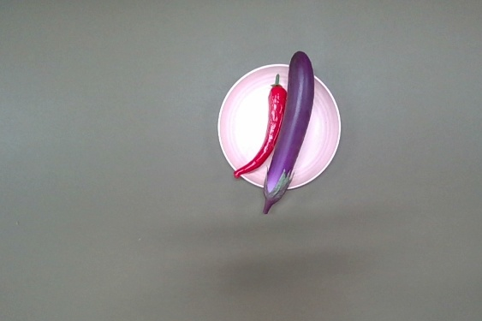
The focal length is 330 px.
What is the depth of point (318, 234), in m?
0.585
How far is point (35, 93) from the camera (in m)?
0.548
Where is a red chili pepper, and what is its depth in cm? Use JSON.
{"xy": [278, 94], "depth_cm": 51.5}
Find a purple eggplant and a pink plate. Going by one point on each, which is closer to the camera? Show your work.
Purple eggplant: pixel (300, 103), depth ≈ 47.8 cm
Pink plate: pixel (244, 109), depth ≈ 54.3 cm
Comparison: 47.8 < 54.3
Answer: purple eggplant
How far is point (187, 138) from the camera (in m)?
0.558
